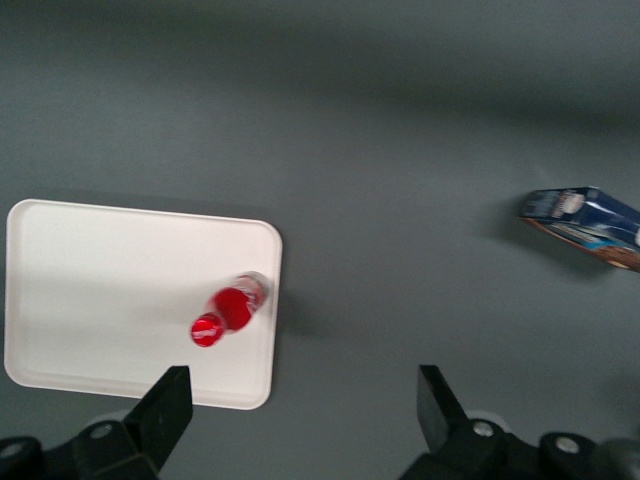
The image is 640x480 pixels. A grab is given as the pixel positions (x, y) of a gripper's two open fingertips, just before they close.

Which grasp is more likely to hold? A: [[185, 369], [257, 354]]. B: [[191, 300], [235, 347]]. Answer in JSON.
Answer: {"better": "B", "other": "misses"}

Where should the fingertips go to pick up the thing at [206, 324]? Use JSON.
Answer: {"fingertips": [[201, 299], [238, 334]]}

